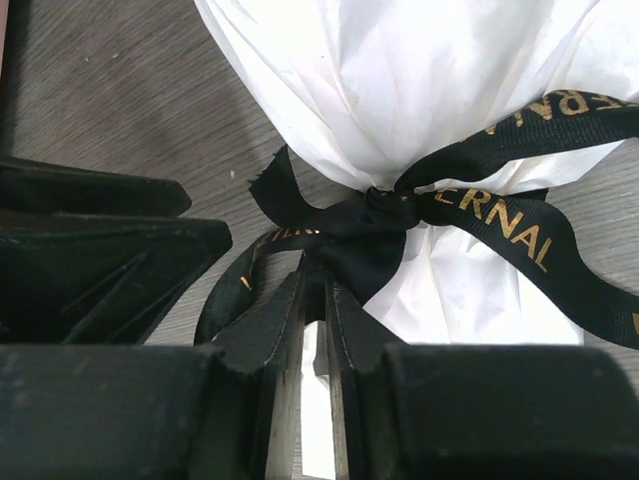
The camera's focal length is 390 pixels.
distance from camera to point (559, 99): 117 millimetres
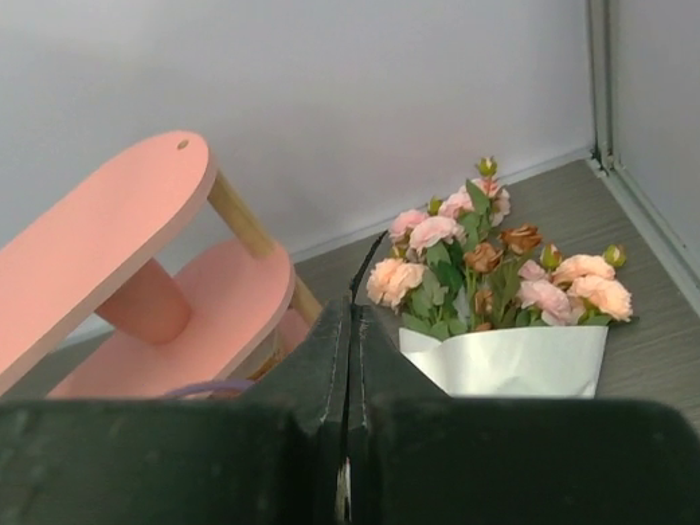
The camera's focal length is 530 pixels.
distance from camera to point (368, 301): 775 millimetres
